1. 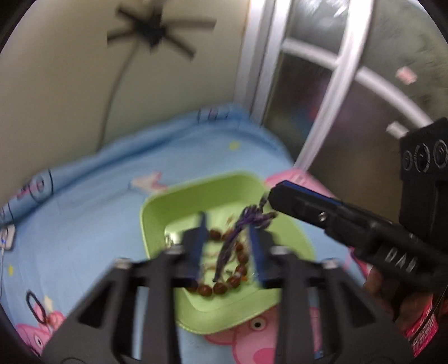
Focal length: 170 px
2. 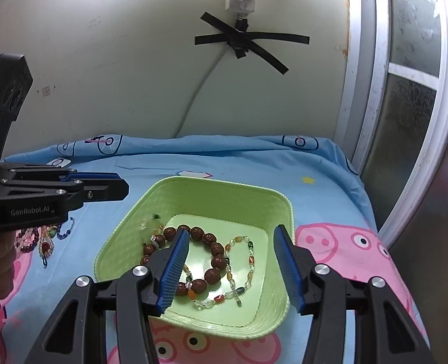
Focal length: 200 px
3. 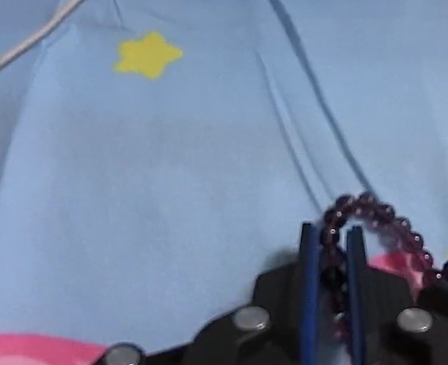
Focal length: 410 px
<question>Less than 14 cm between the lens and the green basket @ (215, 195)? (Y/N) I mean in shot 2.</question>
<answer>N</answer>
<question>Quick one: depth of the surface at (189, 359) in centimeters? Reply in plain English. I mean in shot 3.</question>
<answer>Depth: 7 cm.</answer>
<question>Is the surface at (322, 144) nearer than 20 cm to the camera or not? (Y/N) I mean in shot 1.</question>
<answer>N</answer>
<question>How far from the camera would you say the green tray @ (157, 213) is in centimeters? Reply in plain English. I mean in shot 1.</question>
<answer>20 cm or so.</answer>
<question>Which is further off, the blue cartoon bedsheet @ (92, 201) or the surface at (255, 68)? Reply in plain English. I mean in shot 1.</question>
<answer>The surface at (255, 68) is farther.</answer>
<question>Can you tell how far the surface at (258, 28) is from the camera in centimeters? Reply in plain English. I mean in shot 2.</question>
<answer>The surface at (258, 28) sits about 31 cm away.</answer>
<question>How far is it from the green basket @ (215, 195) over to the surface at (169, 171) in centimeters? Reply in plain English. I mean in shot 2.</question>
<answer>About 15 cm apart.</answer>
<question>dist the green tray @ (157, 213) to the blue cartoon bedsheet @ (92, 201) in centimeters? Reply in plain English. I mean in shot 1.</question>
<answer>My estimate is 14 cm.</answer>
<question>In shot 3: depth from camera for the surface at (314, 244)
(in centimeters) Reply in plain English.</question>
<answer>I'd estimate 11 cm.</answer>
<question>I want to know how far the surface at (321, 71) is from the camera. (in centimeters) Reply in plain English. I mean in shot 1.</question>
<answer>Around 31 cm.</answer>
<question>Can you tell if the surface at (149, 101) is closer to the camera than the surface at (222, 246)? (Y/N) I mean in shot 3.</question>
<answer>N</answer>
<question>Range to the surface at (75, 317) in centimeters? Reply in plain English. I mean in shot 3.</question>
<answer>Approximately 12 cm.</answer>
